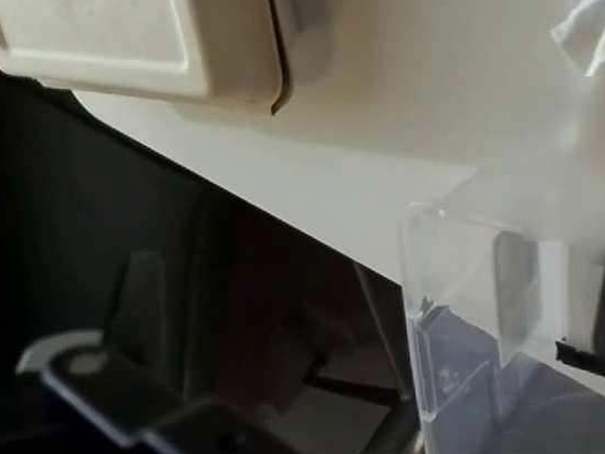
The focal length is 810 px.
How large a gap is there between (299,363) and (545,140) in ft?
5.085

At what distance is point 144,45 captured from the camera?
43.1cm

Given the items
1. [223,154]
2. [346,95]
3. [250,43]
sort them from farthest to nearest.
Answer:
[223,154], [346,95], [250,43]

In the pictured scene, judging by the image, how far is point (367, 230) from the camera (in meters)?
0.535

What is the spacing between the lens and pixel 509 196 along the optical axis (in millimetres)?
423

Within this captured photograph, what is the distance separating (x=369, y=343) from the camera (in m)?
1.743

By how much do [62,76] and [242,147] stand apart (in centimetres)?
13.4

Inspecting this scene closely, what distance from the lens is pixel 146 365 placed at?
0.127 meters

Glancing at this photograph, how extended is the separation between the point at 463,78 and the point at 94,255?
918mm

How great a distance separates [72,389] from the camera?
0.109m

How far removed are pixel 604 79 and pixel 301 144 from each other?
212mm

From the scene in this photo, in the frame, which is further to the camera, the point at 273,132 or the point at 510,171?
the point at 273,132

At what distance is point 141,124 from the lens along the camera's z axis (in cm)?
61.1

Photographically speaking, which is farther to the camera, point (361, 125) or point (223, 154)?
point (223, 154)

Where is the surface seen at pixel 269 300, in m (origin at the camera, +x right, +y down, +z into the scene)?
(-0.072, 0.153, 1.705)

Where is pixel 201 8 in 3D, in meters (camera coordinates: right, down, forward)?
(-0.050, -0.108, 0.395)

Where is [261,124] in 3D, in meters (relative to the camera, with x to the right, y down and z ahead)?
(-0.028, -0.068, 0.535)

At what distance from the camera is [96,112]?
63.7 centimetres

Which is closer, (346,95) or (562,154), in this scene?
(562,154)

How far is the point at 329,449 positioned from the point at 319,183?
1.526 meters

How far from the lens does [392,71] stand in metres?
0.451

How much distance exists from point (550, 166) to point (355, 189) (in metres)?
0.131

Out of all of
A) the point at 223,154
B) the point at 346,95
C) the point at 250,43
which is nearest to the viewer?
the point at 250,43
